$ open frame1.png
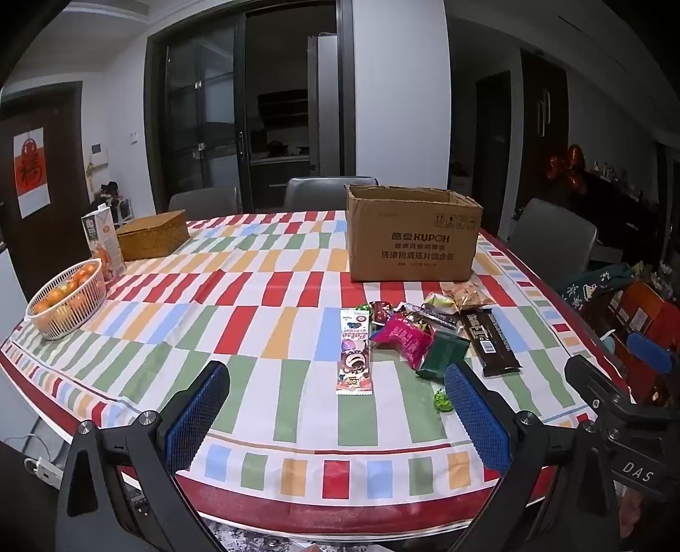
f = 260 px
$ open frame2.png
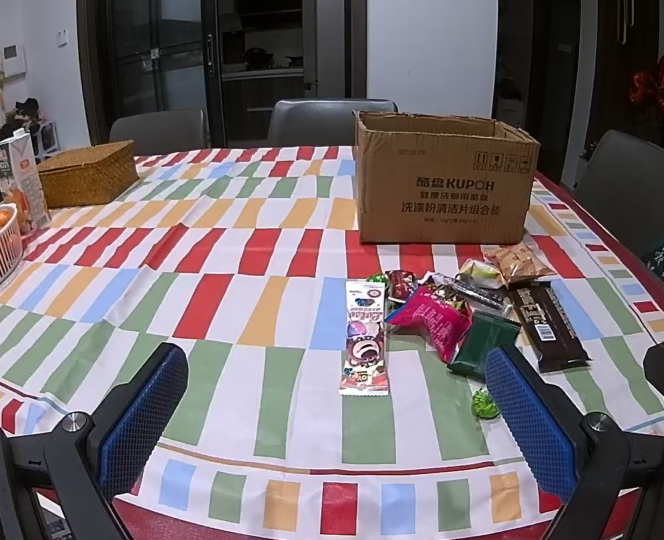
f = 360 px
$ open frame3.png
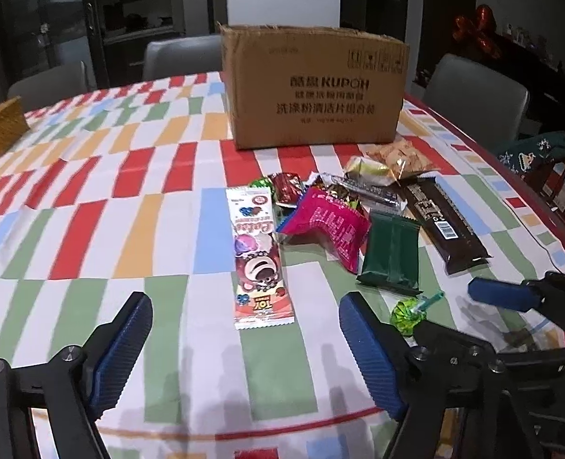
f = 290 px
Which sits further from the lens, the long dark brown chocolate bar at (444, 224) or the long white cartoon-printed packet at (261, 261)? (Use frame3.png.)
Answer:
The long dark brown chocolate bar.
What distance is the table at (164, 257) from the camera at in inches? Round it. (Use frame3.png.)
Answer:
9 inches.
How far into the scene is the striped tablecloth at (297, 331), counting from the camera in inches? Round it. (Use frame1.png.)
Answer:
14 inches.
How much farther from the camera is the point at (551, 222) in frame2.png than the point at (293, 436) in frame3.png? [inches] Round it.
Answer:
16 inches.
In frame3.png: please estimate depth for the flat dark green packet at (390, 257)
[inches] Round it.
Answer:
9 inches.
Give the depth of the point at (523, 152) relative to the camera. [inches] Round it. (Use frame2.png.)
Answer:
15 inches.
